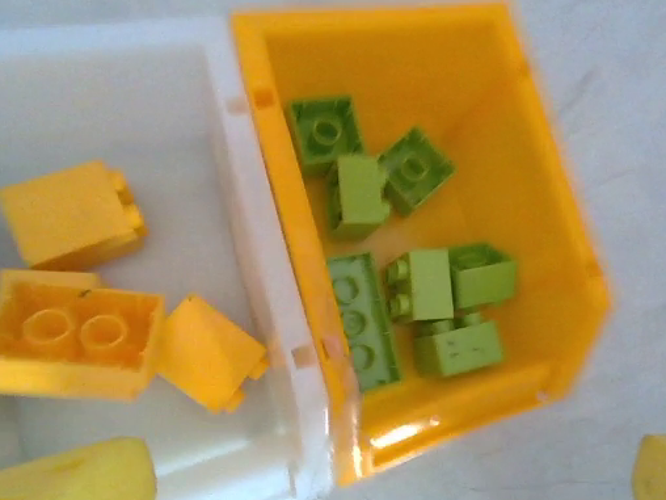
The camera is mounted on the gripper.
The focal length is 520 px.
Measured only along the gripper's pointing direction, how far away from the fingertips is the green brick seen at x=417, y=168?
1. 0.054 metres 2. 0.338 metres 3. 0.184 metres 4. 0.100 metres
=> 3.
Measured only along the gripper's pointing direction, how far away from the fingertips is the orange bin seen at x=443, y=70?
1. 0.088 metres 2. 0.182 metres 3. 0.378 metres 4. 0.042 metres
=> 2.
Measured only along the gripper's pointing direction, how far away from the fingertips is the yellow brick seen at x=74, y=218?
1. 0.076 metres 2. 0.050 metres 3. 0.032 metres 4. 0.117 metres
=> 4.
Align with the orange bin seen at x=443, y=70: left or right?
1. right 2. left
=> 1.
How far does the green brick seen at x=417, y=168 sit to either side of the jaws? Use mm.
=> 14 millimetres to the right
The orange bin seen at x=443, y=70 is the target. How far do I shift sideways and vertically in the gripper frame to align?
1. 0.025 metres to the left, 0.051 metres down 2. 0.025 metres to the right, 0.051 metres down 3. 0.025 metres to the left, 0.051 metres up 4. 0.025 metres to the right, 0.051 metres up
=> 4.
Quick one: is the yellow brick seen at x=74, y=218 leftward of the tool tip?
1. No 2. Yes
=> 2.
